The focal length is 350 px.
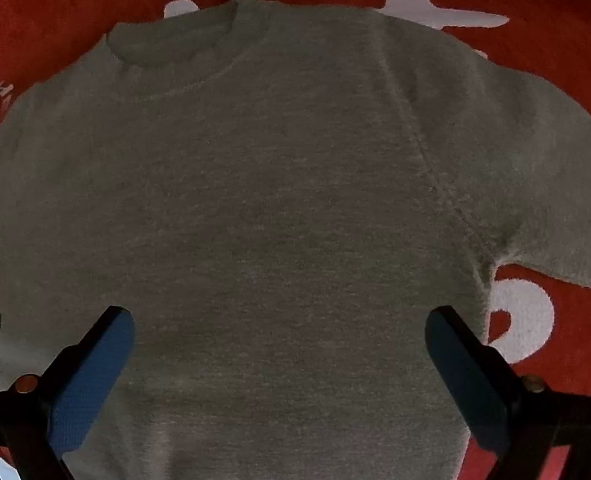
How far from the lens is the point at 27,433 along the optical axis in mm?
50

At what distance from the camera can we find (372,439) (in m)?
0.194

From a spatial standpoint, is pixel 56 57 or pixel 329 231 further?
pixel 56 57

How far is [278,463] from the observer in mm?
196

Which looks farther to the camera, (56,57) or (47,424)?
(56,57)

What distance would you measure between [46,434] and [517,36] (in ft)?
1.219

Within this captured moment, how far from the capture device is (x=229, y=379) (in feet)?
0.660

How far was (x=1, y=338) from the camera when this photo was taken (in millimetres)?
221

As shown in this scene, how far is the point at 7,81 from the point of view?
266mm

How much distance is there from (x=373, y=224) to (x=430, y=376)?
0.337 feet

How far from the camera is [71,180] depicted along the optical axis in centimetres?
23.5

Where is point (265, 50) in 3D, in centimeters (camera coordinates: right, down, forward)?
(-2.2, -14.2, 23.4)

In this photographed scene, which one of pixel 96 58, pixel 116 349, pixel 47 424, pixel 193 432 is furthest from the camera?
pixel 96 58

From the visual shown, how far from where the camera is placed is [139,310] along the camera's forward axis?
21.2 centimetres

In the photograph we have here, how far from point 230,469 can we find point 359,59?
0.989 ft

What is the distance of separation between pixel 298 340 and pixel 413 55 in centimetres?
21.3

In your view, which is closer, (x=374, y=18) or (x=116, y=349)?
(x=116, y=349)

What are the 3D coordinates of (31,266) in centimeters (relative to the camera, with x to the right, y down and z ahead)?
(-21.7, 2.7, 22.7)

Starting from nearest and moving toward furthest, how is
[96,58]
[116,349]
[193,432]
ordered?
[116,349]
[193,432]
[96,58]

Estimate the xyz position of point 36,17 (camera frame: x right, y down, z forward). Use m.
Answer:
(-0.228, -0.192, 0.193)

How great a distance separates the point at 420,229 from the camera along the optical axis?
0.655 ft

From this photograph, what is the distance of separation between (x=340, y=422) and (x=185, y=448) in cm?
10.7
